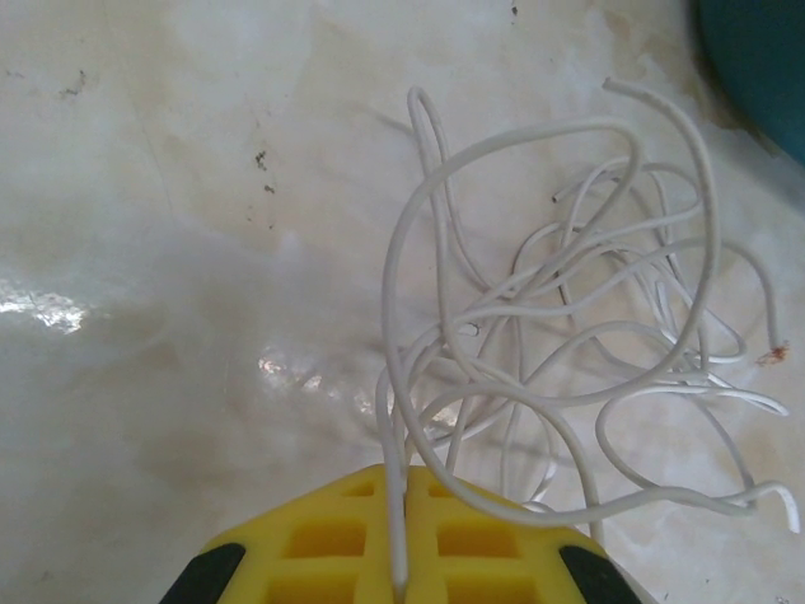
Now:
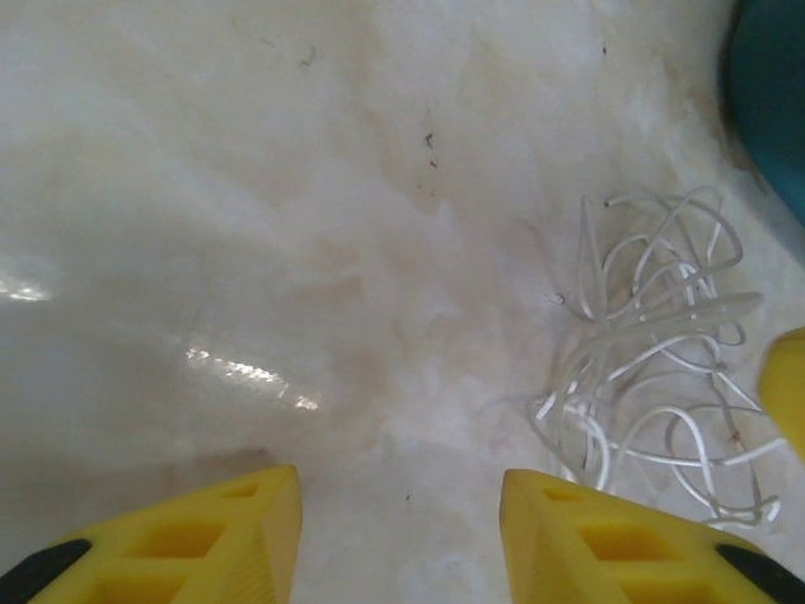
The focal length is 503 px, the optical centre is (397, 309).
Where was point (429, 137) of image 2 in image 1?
[260, 157]
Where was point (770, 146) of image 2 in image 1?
[760, 96]
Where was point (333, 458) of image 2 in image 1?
[152, 570]
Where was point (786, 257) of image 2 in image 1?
out of view
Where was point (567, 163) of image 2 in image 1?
[470, 158]
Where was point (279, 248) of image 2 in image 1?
[51, 325]
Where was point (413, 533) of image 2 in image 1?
out of view
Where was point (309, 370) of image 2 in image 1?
[108, 468]
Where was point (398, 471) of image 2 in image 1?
hidden
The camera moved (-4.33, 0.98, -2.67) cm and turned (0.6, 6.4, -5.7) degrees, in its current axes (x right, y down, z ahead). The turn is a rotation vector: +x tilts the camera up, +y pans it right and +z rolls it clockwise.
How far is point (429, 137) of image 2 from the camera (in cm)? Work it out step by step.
In image 1: (260, 157)
Lens distortion: small
With the camera's turn undone = (260, 157) rotated by (-0.6, -6.4, 5.7) degrees = (214, 141)
Shift in x = 214 - 429 = -215 px
Pixels from centre = 214 - 397 = -183 px
Depth = (focal length × move right - pixels from centre × move ahead) / shift = (503 × (-4.33) - (-183) × (-2.67)) / (-215) = (-2177.99 - 488.61) / (-215) = -2666.6 / (-215) = 12.4 cm
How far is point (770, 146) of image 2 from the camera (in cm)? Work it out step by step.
In image 1: (760, 96)
Lens distortion: small
With the camera's turn undone = (760, 96) rotated by (-0.6, -6.4, 5.7) degrees = (697, 149)
Shift in x = 697 - 770 = -73 px
Pixels from centre = 697 - 397 = 300 px
Depth = (focal length × move right - pixels from centre × move ahead) / shift = (503 × (-4.33) - 300 × (-2.67)) / (-73) = (-2177.99 - (-801)) / (-73) = -1376.99 / (-73) = 18.9 cm
